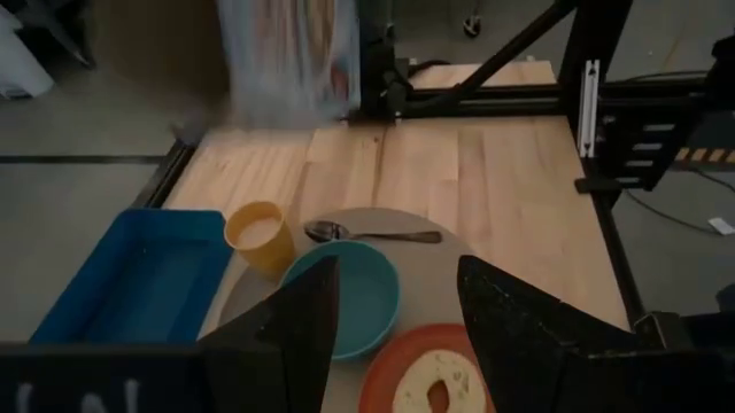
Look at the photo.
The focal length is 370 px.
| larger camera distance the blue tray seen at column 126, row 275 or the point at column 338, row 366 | The blue tray seen at column 126, row 275. |
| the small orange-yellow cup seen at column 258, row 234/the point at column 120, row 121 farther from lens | The point at column 120, row 121. |
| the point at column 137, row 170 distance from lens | 2.17 metres. |
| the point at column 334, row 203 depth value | 0.63 metres. |
